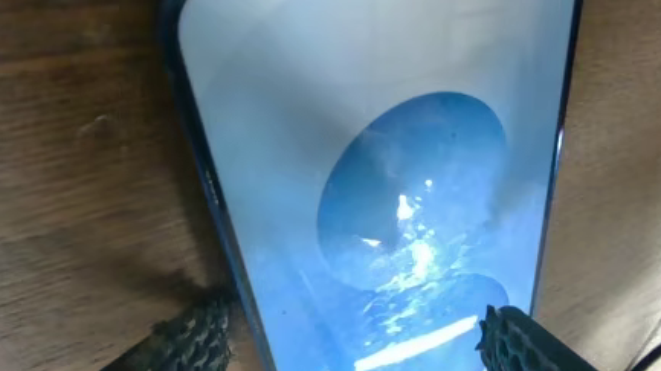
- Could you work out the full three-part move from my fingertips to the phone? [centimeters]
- right 0 cm; up 5 cm; forward 0 cm
